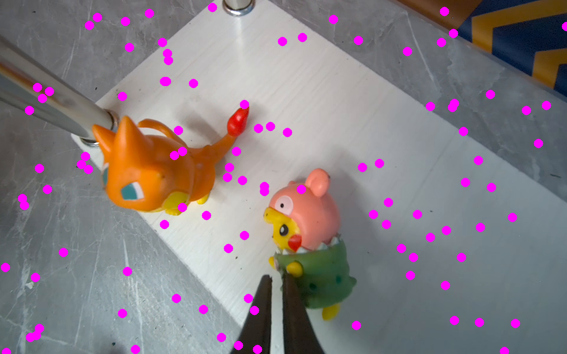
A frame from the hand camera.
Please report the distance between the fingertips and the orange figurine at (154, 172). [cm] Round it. About 7 centimeters
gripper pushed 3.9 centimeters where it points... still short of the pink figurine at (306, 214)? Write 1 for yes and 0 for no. 0
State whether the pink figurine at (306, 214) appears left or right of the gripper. Right
